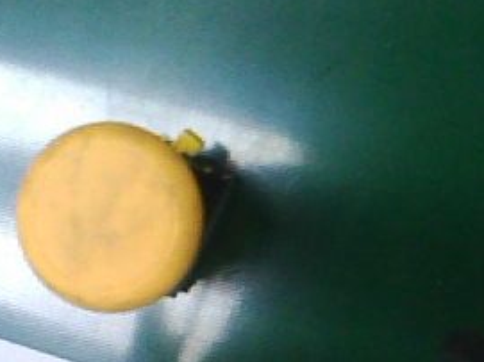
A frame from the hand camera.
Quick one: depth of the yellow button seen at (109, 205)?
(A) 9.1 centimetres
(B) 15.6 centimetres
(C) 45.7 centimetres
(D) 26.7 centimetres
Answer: (B)
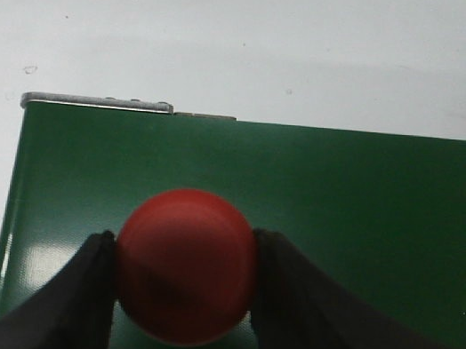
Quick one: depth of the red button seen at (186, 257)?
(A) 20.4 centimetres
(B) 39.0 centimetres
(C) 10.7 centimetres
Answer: (C)
